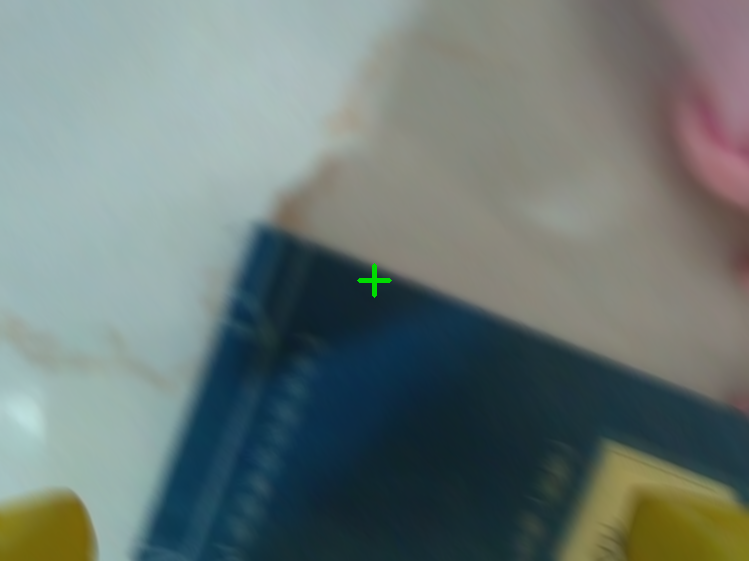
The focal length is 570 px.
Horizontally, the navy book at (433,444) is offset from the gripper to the right.
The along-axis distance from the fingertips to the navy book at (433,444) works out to 2.8 centimetres.
